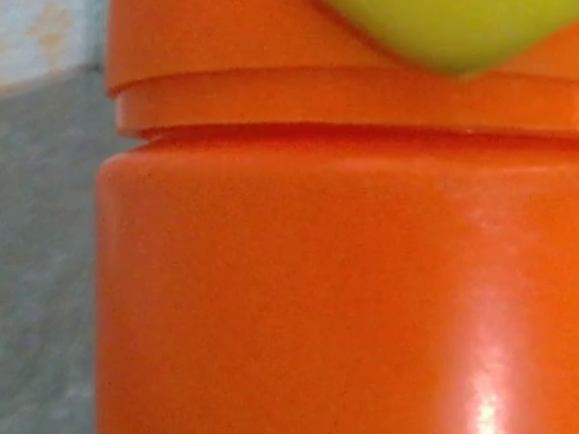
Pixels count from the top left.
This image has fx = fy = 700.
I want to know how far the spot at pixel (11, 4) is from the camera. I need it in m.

0.679

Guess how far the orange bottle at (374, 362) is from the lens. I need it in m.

0.051

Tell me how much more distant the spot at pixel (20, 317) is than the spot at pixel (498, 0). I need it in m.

0.352

